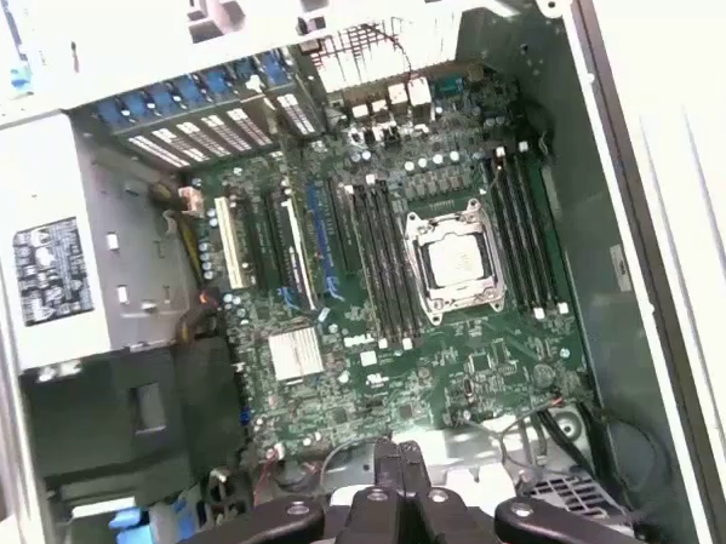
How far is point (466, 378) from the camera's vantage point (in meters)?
0.456

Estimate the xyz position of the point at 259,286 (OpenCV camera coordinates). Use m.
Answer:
(-0.103, 0.015, 0.482)

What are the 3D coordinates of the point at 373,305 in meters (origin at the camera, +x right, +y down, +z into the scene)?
(0.011, 0.033, 0.465)

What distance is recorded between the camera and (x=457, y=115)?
46.1 cm

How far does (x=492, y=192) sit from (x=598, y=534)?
398 millimetres

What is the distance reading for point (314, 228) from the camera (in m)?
0.471

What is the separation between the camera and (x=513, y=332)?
0.452m

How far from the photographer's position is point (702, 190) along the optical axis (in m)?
0.212

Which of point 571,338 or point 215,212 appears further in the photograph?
point 215,212

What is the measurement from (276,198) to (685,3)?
14.07 inches

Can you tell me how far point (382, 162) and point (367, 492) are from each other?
0.400 m

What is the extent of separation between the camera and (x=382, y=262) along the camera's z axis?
1.528ft

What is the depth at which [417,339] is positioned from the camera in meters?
0.459

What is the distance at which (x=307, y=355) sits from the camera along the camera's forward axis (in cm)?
47.0

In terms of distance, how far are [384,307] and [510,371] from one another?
0.440ft

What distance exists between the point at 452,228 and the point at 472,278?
5.1 cm

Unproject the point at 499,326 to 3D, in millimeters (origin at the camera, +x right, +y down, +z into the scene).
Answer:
(130, 52, 453)

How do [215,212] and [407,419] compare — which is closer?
[407,419]

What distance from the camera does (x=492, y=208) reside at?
0.459 meters

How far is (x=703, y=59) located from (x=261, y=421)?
439 mm
